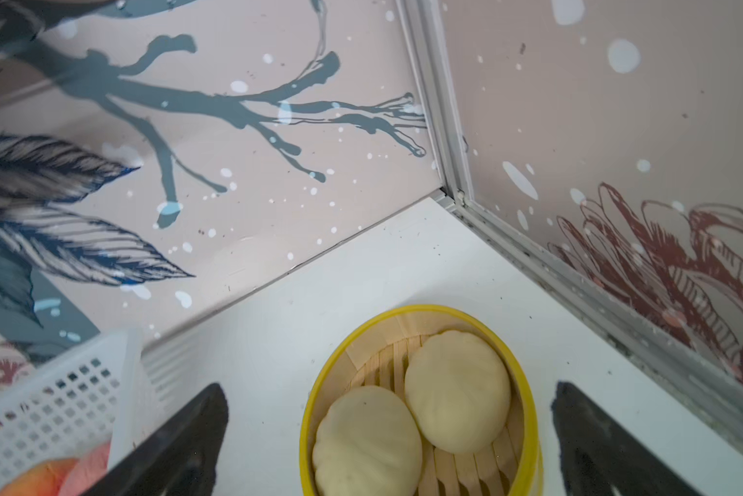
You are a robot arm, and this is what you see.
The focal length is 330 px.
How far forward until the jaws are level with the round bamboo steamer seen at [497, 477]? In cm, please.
5.3
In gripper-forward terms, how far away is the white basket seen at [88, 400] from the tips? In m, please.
0.147
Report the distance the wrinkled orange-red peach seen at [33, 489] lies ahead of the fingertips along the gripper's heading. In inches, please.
2.9
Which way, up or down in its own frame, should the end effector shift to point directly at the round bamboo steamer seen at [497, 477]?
down
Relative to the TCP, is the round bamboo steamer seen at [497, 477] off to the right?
yep
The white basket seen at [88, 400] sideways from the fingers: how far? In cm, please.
left: 29.8
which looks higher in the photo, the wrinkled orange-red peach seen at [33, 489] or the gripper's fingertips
the gripper's fingertips
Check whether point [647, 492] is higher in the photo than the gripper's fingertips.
nope
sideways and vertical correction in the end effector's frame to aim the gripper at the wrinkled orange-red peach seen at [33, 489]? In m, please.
left: 0.279, down: 0.209
